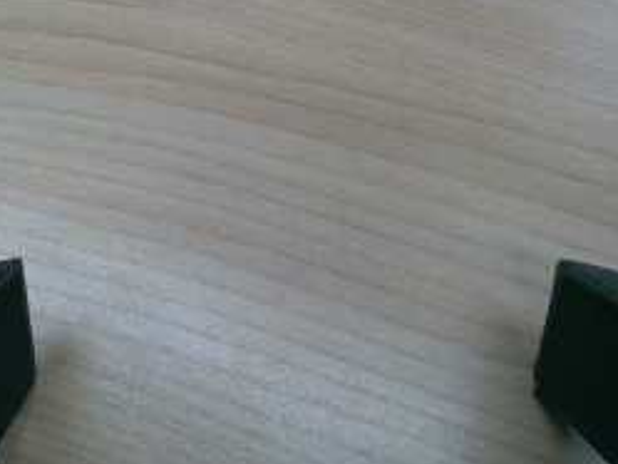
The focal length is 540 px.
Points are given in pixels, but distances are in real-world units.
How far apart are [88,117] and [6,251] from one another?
3.7 cm

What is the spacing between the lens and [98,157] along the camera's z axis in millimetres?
115

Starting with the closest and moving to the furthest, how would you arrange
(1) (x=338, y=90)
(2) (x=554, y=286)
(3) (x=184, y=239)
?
(2) (x=554, y=286), (3) (x=184, y=239), (1) (x=338, y=90)

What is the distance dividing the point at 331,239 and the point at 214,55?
57 mm

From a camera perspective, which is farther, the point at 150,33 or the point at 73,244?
the point at 150,33

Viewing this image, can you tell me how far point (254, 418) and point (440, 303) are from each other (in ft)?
0.139

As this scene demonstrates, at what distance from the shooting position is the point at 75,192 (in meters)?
0.111

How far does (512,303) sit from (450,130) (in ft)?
0.138

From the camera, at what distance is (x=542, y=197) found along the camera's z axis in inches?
4.86

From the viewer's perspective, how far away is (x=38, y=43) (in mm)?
129

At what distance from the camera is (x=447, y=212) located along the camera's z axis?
0.391 ft

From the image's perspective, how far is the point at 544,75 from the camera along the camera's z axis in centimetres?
14.0

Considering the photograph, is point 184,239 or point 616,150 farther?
point 616,150

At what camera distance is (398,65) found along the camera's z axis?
137 millimetres

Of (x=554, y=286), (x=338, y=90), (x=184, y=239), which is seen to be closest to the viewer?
(x=554, y=286)

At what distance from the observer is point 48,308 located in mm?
98

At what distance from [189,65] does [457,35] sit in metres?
0.068

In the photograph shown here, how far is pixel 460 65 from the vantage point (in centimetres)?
13.9

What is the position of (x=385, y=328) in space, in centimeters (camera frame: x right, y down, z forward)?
(1.4, 1.8, 10.5)

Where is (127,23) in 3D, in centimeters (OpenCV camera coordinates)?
(-4.7, -5.4, 13.5)

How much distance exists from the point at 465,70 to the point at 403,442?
9.0cm

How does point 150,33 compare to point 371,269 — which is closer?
point 371,269

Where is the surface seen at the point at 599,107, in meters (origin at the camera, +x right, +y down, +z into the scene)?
(0.067, -0.029, 0.137)
